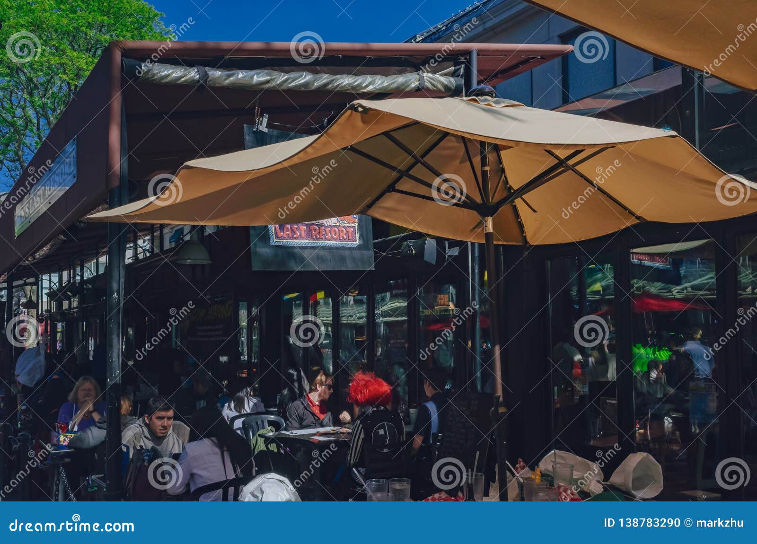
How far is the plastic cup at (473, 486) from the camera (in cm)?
396.1
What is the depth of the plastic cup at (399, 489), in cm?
372.7
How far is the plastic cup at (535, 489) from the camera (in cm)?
377.5
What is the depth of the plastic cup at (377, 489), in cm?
376.4
